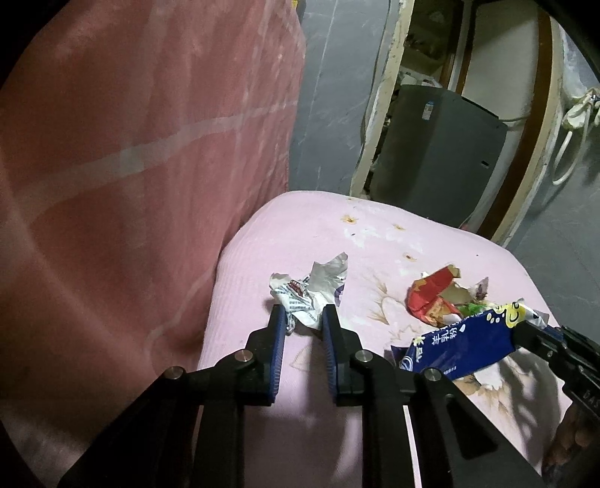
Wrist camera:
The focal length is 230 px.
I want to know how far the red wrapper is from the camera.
about 14.7 centimetres
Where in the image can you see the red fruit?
red fruit not found
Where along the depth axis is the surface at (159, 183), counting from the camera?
about 7.2 centimetres
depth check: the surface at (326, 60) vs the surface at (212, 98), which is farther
the surface at (326, 60)
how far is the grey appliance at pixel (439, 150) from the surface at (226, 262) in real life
about 108.1 centimetres
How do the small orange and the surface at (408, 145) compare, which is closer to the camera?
not in this picture
